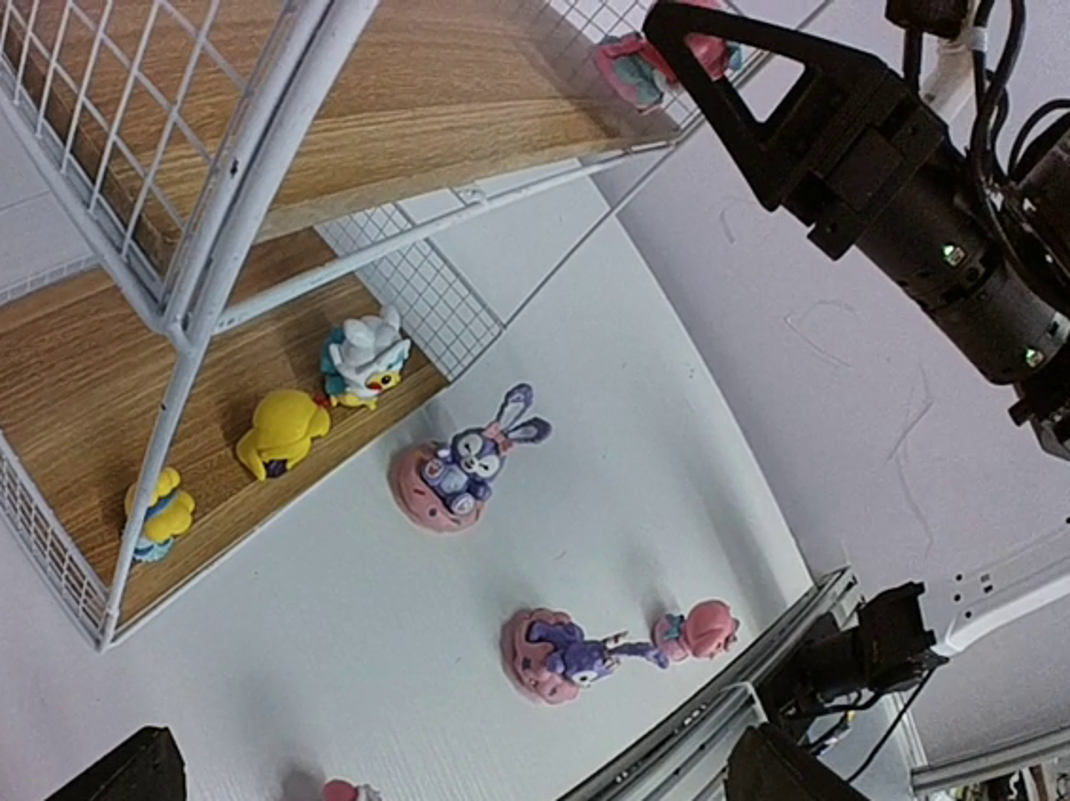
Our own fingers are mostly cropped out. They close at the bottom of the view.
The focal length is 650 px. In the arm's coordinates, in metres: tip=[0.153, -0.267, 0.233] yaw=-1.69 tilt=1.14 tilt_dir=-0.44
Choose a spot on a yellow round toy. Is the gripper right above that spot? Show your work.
Yellow round toy: at (290, 420)
Spot straight below the gripper: (173, 785)
Offset right in the picture ~ 0.014 m
Offset up in the picture ~ 0.176 m
Picture right, in the arm's axes = (cos(yaw), sin(yaw)) = (cos(-1.69), sin(-1.69)) = (-0.119, -0.993)
Picture up, in the arm's axes = (-sin(yaw), cos(yaw)) = (0.993, -0.119)
Move = offset right * picture right + offset up * picture up = 0.014 * (-0.119, -0.993) + 0.176 * (0.993, -0.119) = (0.173, -0.035) m
New position = tip + move = (0.153, -0.267) + (0.173, -0.035) = (0.326, -0.302) m
Length of the move = sqrt(0.173**2 + (-0.035)**2) = 0.177 m
Lined up (within 0.02 m)? 0.177 >= 0.02, so no
